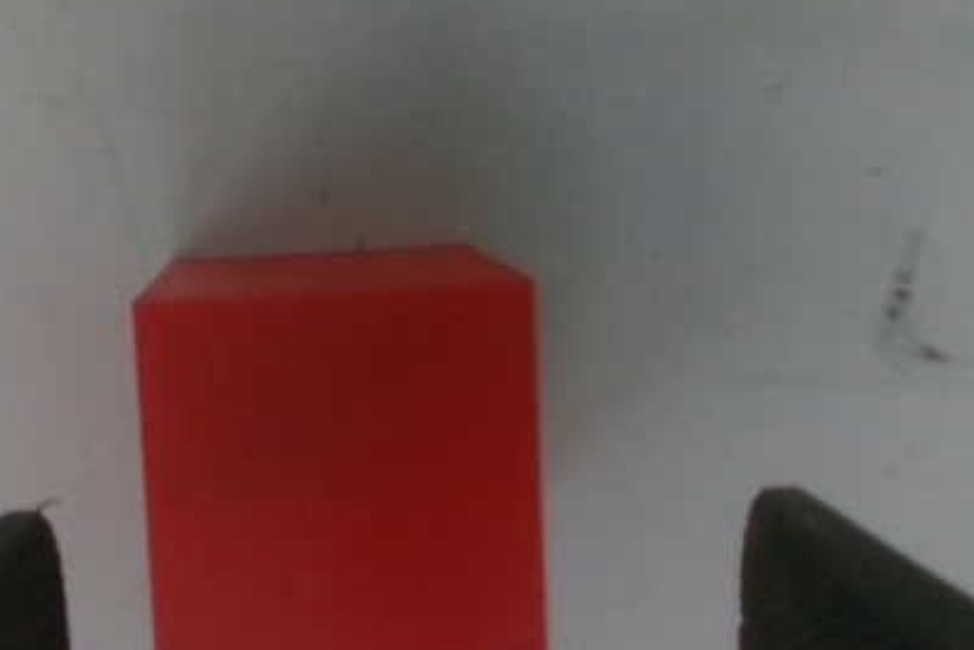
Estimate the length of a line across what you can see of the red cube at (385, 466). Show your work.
Physical size ≈ 4.6 cm
Edge pixels: (145, 482), (537, 457)
Apparent size = sqrt((537 - 145)^2 + (482 - 457)^2) = 393 px
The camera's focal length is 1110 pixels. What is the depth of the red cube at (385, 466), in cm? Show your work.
Distance = focal length * physical size / apparent size = 1110 * 4.6 / 393 = 13.0 cm
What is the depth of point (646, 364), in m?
0.18
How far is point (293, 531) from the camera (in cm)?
12.9
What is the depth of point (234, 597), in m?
0.13
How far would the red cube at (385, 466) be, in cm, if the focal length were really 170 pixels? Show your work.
Distance = focal length * physical size / apparent size = 170 * 4.6 / 393 = 2.0 cm
